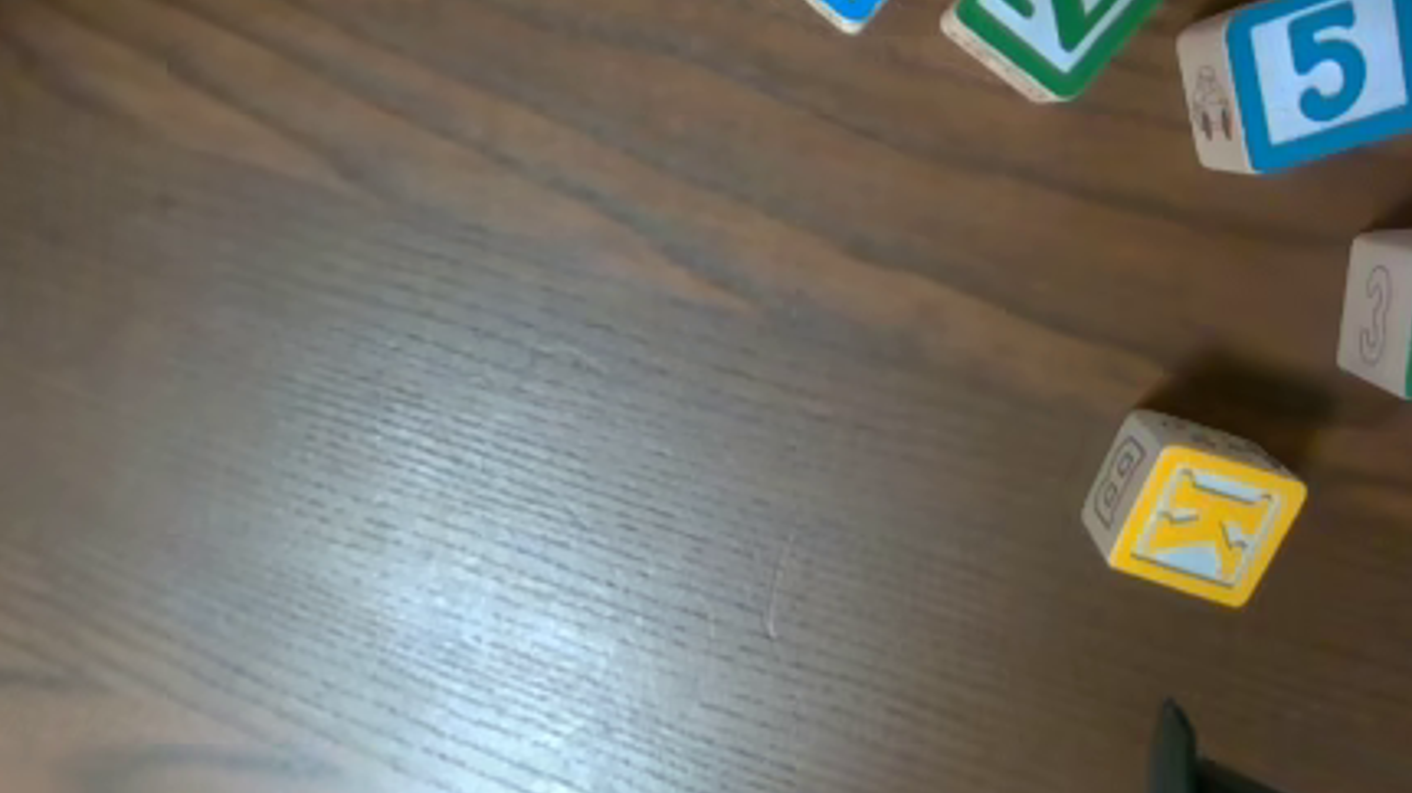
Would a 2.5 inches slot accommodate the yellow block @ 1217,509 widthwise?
Yes.
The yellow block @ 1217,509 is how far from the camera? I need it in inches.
8.8 inches.
